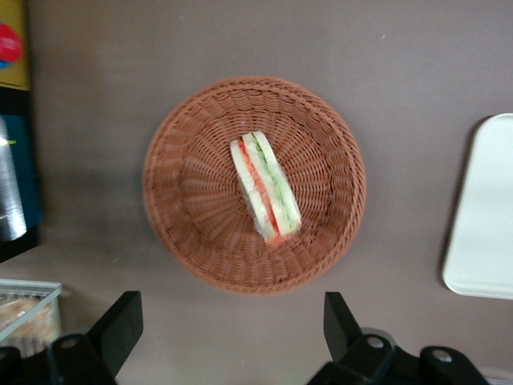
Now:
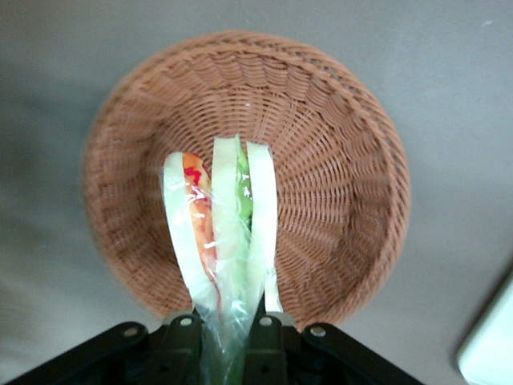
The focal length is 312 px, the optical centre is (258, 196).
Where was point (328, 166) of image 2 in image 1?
[305, 151]
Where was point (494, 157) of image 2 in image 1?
[418, 119]
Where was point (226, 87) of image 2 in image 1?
[226, 115]
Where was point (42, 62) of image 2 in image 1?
[103, 127]
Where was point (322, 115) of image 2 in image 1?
[293, 118]
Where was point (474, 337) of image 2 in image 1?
[448, 255]
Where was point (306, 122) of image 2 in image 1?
[284, 125]
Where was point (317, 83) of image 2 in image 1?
[282, 98]
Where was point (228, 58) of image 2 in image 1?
[224, 96]
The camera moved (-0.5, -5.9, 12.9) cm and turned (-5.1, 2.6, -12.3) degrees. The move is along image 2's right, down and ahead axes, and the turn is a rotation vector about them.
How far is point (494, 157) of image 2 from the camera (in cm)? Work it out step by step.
Match in image 1: (418, 119)
Lens distortion: small
Corrected for the turn = (418, 119) rotated by (5.1, -2.6, 12.3) degrees = (419, 126)
Parallax in x = 419 − 494 = -75 px
Pixels from centre = 419 − 258 = 161 px
Depth = (focal length × move right − pixels from centre × move ahead) ÷ parallax = (312 × (-0.5) − 161 × 12.9) ÷ (-75) = (-156 − 2076.9) ÷ (-75) = -2232.9 ÷ (-75) = 29.8 cm
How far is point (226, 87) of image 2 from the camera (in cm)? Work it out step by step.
Match in image 1: (226, 115)
Lens distortion: small
Corrected for the turn = (226, 115) rotated by (5.1, -2.6, 12.3) degrees = (232, 78)
Parallax in y = 78 − 87 = -9 px, too small to triangulate
Depth ≈ 28.7 cm
